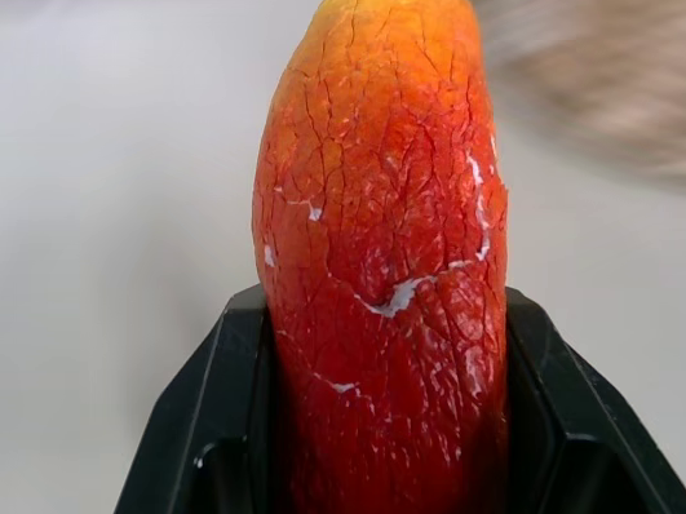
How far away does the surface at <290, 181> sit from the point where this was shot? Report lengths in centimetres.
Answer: 7
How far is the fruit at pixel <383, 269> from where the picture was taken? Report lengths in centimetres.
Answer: 6
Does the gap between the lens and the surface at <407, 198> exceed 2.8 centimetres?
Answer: Yep.
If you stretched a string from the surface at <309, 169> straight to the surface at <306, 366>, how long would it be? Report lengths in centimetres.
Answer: 3
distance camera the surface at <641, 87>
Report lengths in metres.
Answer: 0.18
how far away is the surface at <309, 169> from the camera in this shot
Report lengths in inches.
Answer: 3
